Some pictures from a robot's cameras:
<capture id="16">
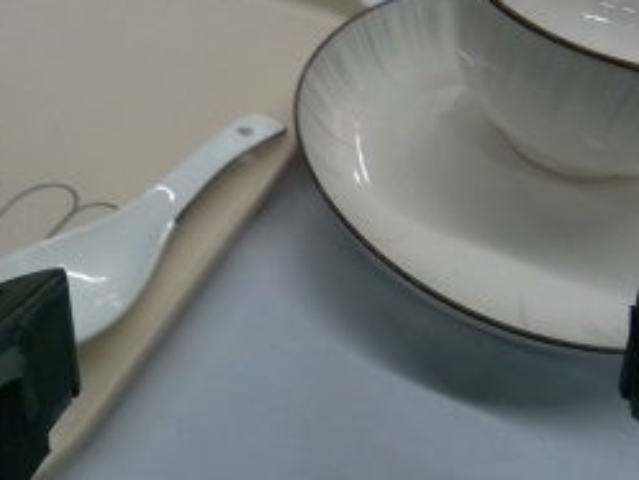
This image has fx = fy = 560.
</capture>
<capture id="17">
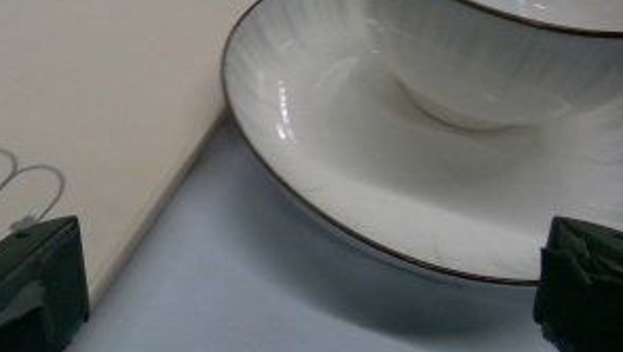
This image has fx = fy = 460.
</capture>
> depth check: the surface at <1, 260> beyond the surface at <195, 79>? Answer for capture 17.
Nope.
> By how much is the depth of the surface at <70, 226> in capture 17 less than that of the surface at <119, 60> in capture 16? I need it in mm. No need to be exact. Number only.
184
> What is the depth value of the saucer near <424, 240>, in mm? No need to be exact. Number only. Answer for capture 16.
194
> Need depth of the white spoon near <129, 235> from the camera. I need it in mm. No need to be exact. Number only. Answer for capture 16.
185
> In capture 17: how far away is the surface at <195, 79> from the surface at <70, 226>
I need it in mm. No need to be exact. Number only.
149
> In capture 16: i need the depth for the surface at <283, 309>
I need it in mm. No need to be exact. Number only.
185
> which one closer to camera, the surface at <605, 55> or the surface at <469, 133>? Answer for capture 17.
surface at <605, 55>
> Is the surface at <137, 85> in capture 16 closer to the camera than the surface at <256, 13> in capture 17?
Nope.
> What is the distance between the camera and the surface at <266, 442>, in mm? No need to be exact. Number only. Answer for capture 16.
158
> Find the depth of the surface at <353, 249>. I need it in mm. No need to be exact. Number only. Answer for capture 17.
168
